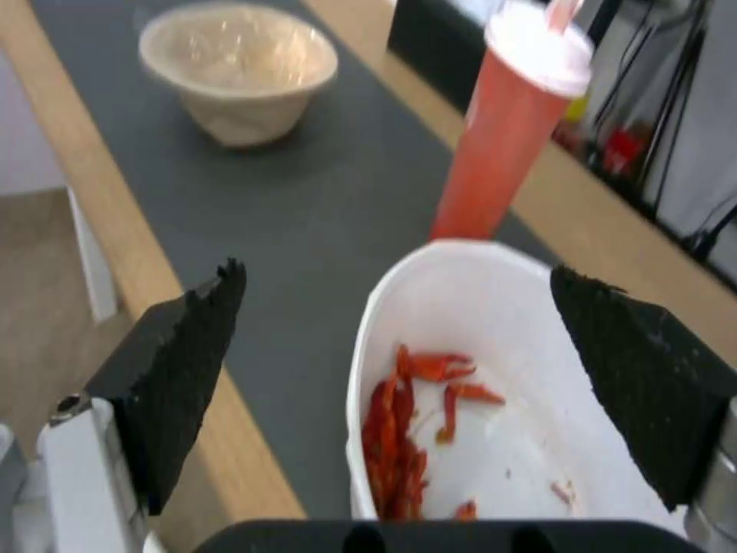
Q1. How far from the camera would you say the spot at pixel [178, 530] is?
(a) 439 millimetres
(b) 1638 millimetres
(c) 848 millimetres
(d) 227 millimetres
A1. c

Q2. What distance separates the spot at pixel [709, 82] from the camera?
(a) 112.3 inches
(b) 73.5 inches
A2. b

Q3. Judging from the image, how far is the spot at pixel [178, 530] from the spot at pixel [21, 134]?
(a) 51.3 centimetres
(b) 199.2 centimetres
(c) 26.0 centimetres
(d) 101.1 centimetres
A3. d

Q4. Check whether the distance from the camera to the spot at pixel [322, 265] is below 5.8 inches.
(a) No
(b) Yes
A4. a

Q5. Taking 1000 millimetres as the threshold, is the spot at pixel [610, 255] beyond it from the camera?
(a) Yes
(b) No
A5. b

